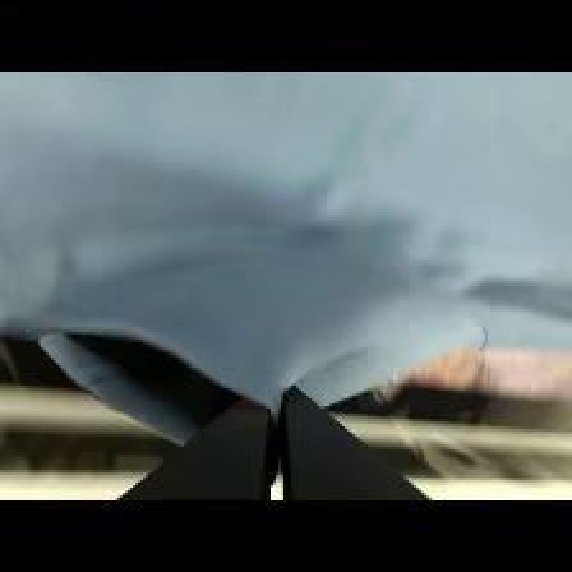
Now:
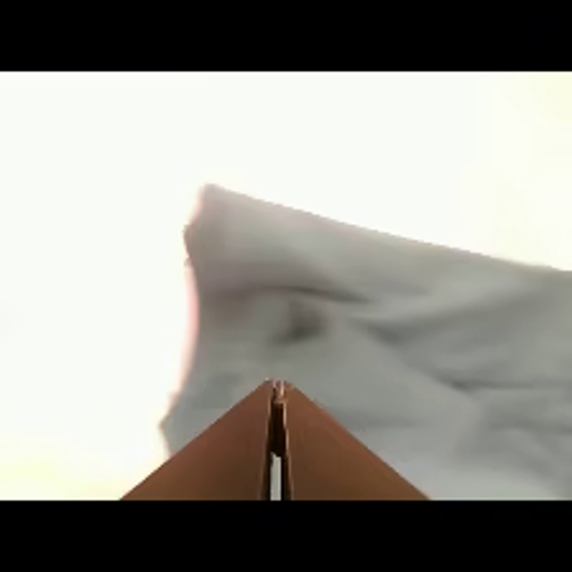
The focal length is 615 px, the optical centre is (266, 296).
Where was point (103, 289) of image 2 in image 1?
out of view
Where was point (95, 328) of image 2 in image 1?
out of view
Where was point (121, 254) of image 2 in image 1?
out of view
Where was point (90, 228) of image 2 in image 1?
out of view
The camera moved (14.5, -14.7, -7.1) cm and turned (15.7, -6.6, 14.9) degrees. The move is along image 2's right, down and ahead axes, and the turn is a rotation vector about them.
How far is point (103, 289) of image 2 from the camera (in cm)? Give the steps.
Same point in image 1: out of view, so can't triangulate
Estimated depth ≈ 36.4 cm
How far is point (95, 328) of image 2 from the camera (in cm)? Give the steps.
Same point in image 1: out of view, so can't triangulate
Estimated depth ≈ 36.3 cm
